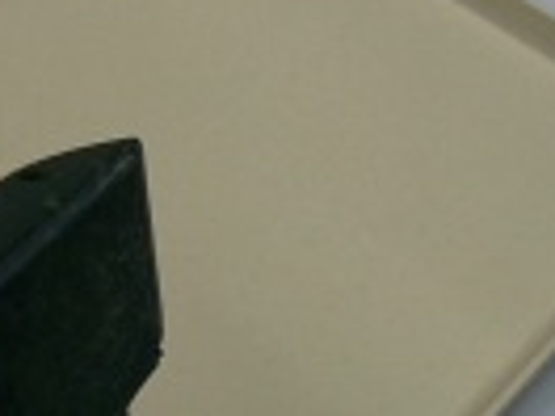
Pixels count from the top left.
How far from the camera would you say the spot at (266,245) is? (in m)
0.240
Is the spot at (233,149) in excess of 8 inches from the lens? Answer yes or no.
Yes.
